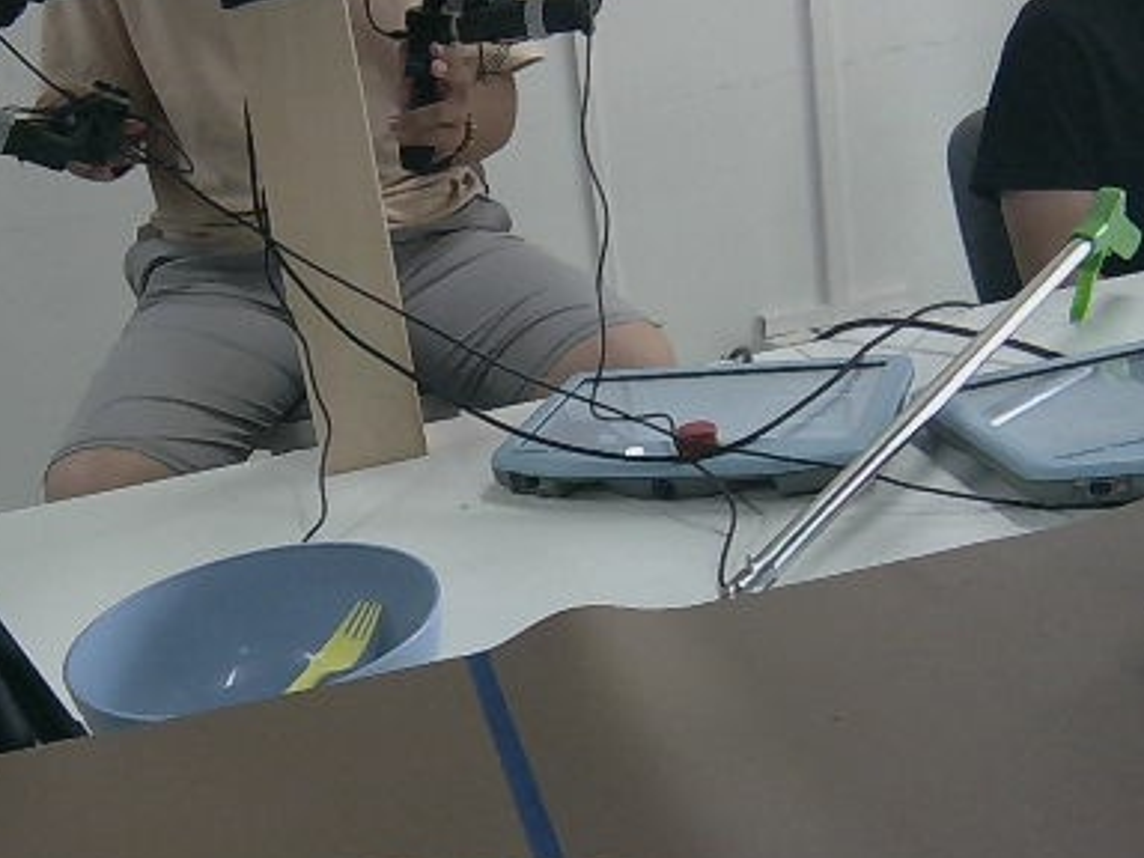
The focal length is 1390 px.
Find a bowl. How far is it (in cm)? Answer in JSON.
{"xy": [215, 636], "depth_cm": 78.1}
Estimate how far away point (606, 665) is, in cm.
58.3
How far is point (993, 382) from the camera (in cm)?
104.9
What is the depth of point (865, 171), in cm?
257.7
